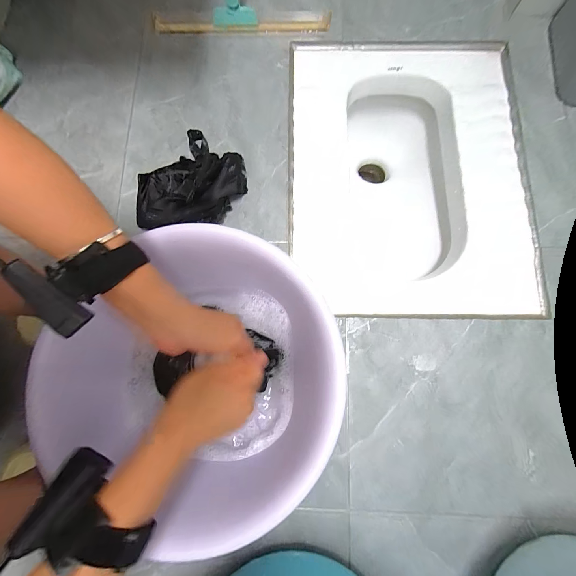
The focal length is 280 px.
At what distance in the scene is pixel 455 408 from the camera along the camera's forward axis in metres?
0.416

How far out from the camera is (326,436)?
0.310 metres

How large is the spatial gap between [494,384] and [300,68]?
672mm

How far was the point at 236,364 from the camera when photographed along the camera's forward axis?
0.273m

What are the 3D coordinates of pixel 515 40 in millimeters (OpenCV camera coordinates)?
(444, -483, 540)

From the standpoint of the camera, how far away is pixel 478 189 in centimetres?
50.0

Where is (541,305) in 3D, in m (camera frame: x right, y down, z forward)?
(0.415, 0.029, 0.453)

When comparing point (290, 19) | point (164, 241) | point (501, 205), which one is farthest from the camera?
point (290, 19)

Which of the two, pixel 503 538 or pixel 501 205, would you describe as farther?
pixel 501 205

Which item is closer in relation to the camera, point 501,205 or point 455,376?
point 455,376

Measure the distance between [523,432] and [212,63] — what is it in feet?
2.745

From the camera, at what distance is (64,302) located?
230 mm

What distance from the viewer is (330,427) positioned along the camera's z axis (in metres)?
0.312

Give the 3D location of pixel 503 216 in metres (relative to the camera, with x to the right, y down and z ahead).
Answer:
(0.378, -0.126, 0.484)

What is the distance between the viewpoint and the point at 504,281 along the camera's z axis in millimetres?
459

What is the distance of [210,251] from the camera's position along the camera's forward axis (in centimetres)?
37.1

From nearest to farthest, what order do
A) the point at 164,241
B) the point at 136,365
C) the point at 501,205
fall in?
the point at 164,241 < the point at 136,365 < the point at 501,205

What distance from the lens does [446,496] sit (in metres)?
0.399

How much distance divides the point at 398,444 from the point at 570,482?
0.248 m

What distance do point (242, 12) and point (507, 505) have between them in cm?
94.4

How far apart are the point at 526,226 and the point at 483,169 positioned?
127 mm

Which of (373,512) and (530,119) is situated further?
(530,119)

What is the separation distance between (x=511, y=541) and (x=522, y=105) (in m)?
0.727
